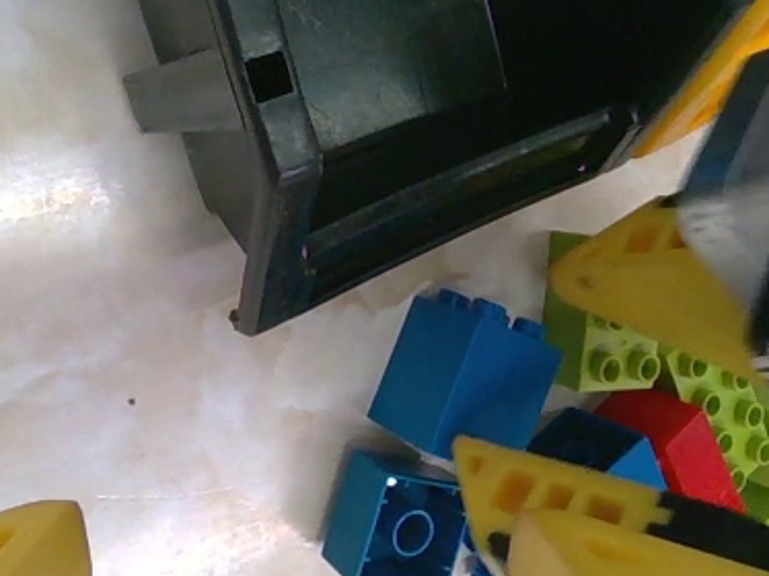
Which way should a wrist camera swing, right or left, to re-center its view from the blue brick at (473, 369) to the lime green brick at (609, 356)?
right
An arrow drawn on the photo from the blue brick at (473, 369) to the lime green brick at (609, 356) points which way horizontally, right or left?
right
